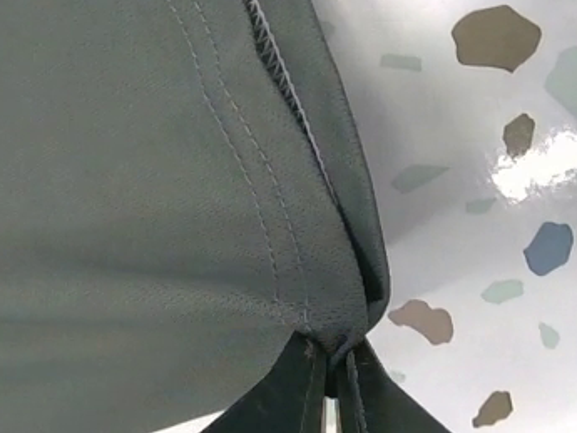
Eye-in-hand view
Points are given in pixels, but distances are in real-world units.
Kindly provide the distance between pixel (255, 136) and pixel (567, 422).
~12.5 cm.
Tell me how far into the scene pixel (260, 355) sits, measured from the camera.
~19.2 cm.
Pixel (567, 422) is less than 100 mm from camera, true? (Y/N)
N.
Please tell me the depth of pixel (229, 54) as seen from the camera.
~17.4 cm.
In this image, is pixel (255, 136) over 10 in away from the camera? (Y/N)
N.
